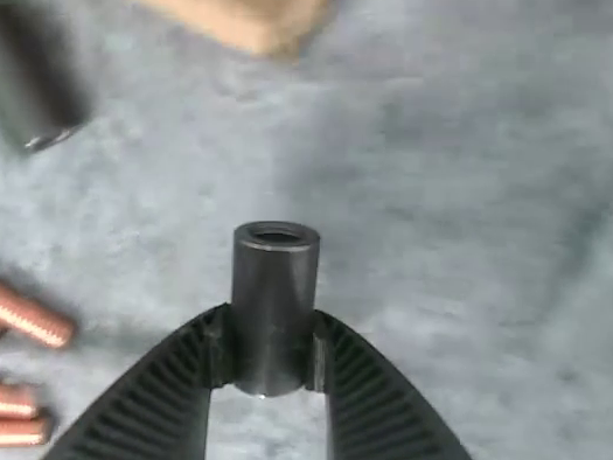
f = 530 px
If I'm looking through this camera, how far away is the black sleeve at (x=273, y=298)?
Roughly 11.3 centimeters.

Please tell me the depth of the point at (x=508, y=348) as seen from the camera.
Roughly 15.2 centimeters.

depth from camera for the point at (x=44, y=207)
Roughly 15.1 centimeters.

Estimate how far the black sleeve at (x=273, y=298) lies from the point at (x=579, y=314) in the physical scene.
Roughly 9.0 centimeters.

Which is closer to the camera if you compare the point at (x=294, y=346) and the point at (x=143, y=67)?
The point at (x=294, y=346).

